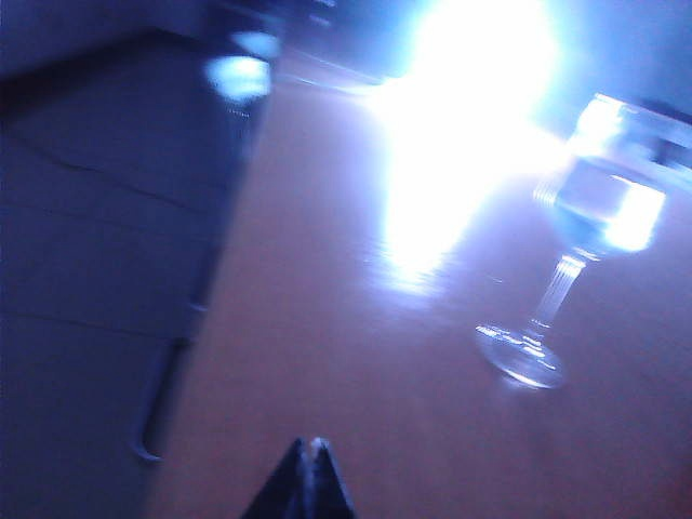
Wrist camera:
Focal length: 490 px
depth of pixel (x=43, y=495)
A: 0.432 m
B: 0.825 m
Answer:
B
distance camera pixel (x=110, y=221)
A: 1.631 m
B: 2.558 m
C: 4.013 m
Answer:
A
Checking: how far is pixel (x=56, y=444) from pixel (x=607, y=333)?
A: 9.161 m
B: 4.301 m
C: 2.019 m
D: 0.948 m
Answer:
D
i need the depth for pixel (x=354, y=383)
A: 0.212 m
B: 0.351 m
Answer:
B
